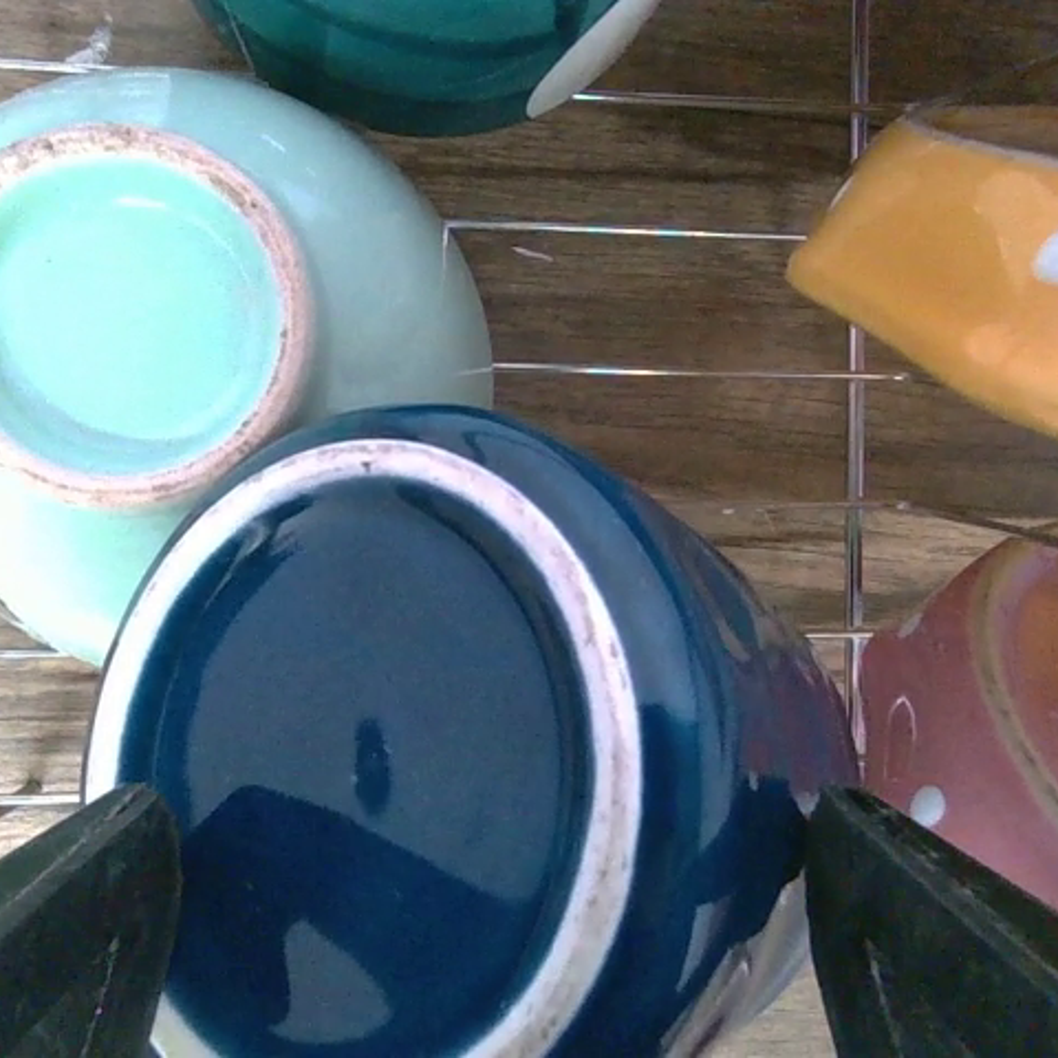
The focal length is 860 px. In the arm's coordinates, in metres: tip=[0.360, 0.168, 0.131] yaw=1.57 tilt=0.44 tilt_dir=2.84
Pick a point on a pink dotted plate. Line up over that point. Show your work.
Pink dotted plate: at (1034, 730)
Spot straight below the gripper: (492, 839)
Error right in the image: about 0.087 m
Error up in the image: about 0.003 m
Image right, in the arm's axes = (cos(yaw), sin(yaw)) = (cos(1.57), sin(1.57)) = (0.001, 1.000)
Image up, in the arm's axes = (-sin(yaw), cos(yaw)) = (-1.000, 0.001)
Move = error right * image right + error up * image up = 0.087 * (0.001, 1.000) + 0.003 * (-1.000, 0.001) = (-0.003, 0.087) m
Target = tip + move = (0.360, 0.168) + (-0.003, 0.087) = (0.357, 0.255) m
Length of the move = sqrt((-0.003)^2 + 0.087^2) = 0.087 m
Already lined up (within 0.02 m)? 0.087 >= 0.02, so no
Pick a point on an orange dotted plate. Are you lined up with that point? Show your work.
Orange dotted plate: at (1012, 285)
Spot straight below the gripper: (492, 839)
Error right in the image: about 0.057 m
Error up in the image: about 0.061 m
Image right, in the arm's axes = (cos(yaw), sin(yaw)) = (cos(1.57), sin(1.57)) = (0.001, 1.000)
Image up, in the arm's axes = (-sin(yaw), cos(yaw)) = (-1.000, 0.001)
Move = error right * image right + error up * image up = 0.057 * (0.001, 1.000) + 0.061 * (-1.000, 0.001) = (-0.061, 0.057) m
Target = tip + move = (0.360, 0.168) + (-0.061, 0.057) = (0.299, 0.225) m
Length of the move = sqrt((-0.061)^2 + 0.057^2) = 0.083 m
Lined up (within 0.02 m)? 0.083 >= 0.02, so no
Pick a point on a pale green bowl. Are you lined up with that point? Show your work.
Pale green bowl: at (131, 331)
Spot straight below the gripper: (492, 839)
Error right in the image: about -0.046 m
Error up in the image: about 0.061 m
Image right, in the arm's axes = (cos(yaw), sin(yaw)) = (cos(1.57), sin(1.57)) = (0.001, 1.000)
Image up, in the arm's axes = (-sin(yaw), cos(yaw)) = (-1.000, 0.001)
Move = error right * image right + error up * image up = -0.046 * (0.001, 1.000) + 0.061 * (-1.000, 0.001) = (-0.061, -0.046) m
Target = tip + move = (0.360, 0.168) + (-0.061, -0.046) = (0.299, 0.122) m
Length of the move = sqrt((-0.061)^2 + (-0.046)^2) = 0.076 m
Lined up (within 0.02 m)? 0.076 >= 0.02, so no
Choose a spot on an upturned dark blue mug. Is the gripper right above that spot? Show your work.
Upturned dark blue mug: at (395, 772)
Spot straight below the gripper: (492, 839)
Error right in the image: about -0.011 m
Error up in the image: about 0.009 m
Image right, in the arm's axes = (cos(yaw), sin(yaw)) = (cos(1.57), sin(1.57)) = (0.001, 1.000)
Image up, in the arm's axes = (-sin(yaw), cos(yaw)) = (-1.000, 0.001)
Move = error right * image right + error up * image up = -0.011 * (0.001, 1.000) + 0.009 * (-1.000, 0.001) = (-0.009, -0.011) m
Target = tip + move = (0.360, 0.168) + (-0.009, -0.011) = (0.351, 0.157) m
Length of the move = sqrt((-0.009)^2 + (-0.011)^2) = 0.014 m
Lined up (within 0.02 m)? 0.014 < 0.02, so yes
